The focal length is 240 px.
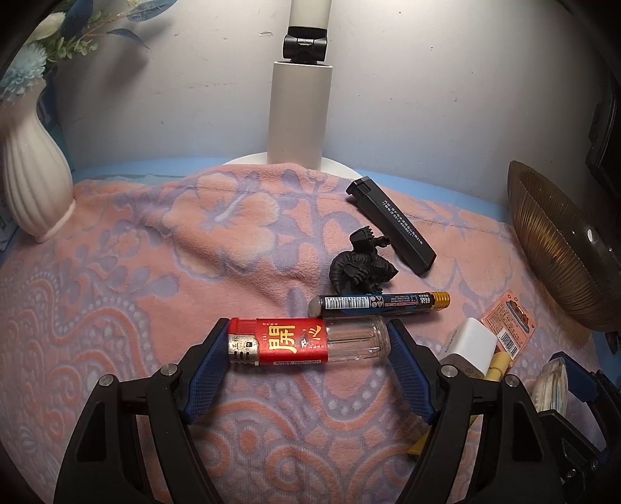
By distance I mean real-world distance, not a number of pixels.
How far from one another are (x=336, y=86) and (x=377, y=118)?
6.0 centimetres

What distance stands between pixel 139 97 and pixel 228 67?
0.470 ft

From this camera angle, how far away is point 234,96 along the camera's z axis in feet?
0.713

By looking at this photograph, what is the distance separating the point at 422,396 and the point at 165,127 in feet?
1.203

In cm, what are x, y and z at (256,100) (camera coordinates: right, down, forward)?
(-5.8, -18.4, 22.4)

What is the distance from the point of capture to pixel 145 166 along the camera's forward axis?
237 millimetres

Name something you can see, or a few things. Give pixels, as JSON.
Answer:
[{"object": "battery-like marker", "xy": [380, 302]}, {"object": "white vase", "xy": [33, 182]}, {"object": "black lighter", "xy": [392, 224]}, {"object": "white lamp post", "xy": [299, 112]}, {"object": "yellow stick", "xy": [500, 362]}, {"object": "black figurine", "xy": [360, 267]}]

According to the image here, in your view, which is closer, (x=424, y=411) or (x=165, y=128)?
(x=424, y=411)

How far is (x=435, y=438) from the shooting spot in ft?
0.137

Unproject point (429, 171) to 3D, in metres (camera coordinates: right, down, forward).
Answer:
(0.161, -0.118, 0.267)

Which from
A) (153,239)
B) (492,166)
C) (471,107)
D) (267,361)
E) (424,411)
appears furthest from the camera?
(492,166)

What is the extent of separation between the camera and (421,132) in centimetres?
23.3

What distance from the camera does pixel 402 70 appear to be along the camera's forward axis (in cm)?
18.1

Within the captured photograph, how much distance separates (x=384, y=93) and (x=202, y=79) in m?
0.209

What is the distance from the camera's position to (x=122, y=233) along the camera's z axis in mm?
141

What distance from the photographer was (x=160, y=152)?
0.263m

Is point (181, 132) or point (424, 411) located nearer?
point (424, 411)

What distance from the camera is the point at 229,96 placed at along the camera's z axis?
21.6cm
